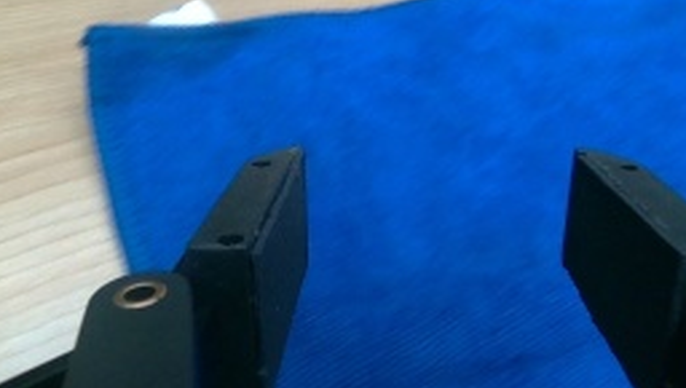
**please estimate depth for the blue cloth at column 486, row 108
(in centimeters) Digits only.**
19.4

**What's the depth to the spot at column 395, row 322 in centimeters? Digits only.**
15.3

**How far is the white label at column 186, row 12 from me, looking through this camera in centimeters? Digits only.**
21.7

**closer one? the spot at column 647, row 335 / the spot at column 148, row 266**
spot at column 647, row 335

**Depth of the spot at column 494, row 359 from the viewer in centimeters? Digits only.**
14.8

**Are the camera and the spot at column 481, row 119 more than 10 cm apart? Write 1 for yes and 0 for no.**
1

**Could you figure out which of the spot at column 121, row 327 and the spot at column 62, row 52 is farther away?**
spot at column 62, row 52

